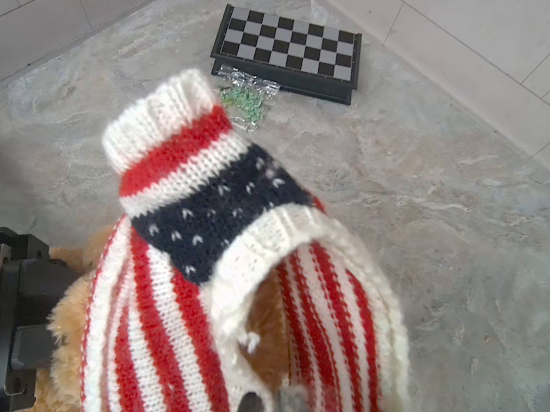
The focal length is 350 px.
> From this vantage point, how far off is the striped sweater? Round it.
Close to 11 cm.
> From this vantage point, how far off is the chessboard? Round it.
Close to 60 cm.
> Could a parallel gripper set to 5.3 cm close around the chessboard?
No
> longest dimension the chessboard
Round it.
It's about 25 cm long.
